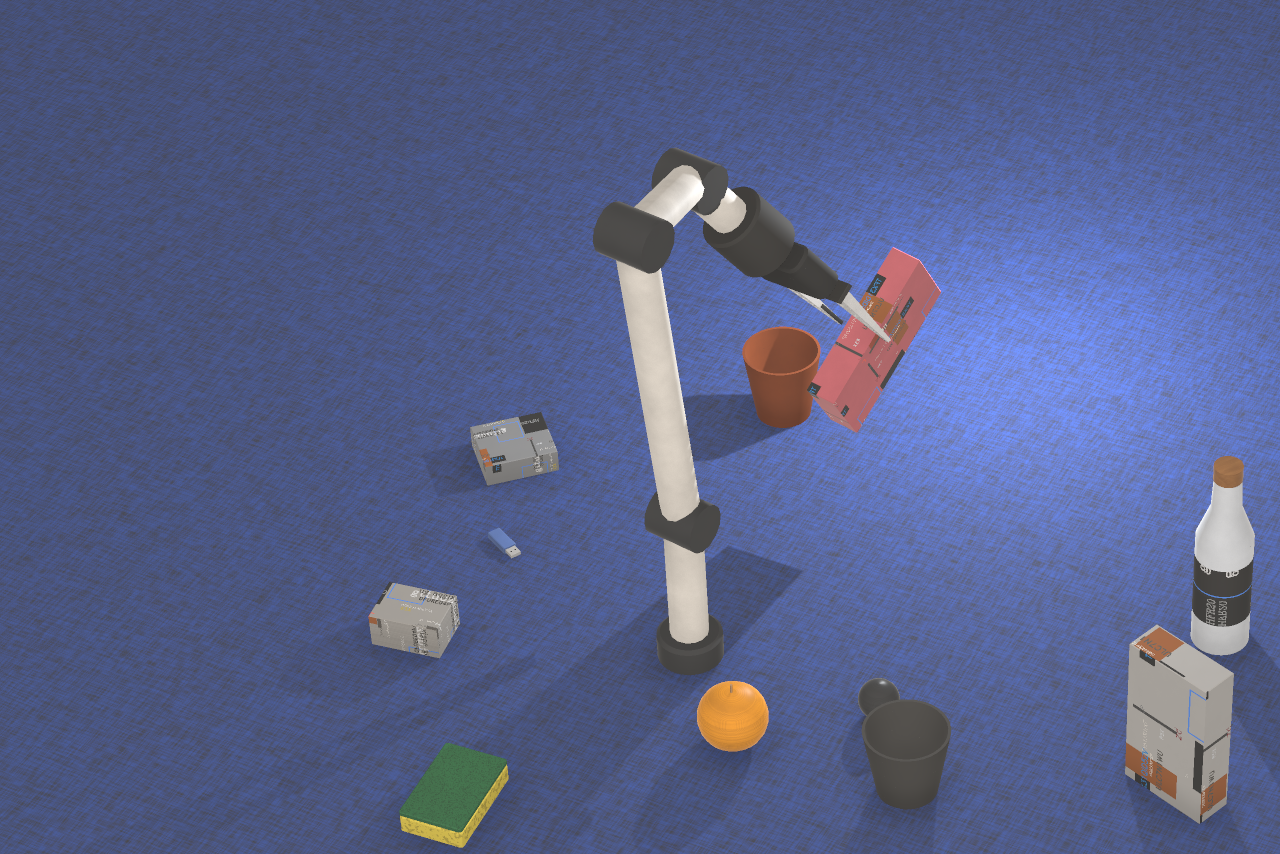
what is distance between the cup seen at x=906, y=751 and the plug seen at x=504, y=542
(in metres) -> Around 0.55m
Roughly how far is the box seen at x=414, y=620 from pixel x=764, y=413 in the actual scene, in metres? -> Around 0.51m
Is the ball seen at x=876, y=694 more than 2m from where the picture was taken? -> Yes
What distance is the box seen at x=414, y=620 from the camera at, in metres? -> Around 4.09m
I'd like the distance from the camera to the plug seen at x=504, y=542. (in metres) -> Around 4.23m
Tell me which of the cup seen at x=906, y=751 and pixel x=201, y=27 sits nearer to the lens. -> The cup seen at x=906, y=751
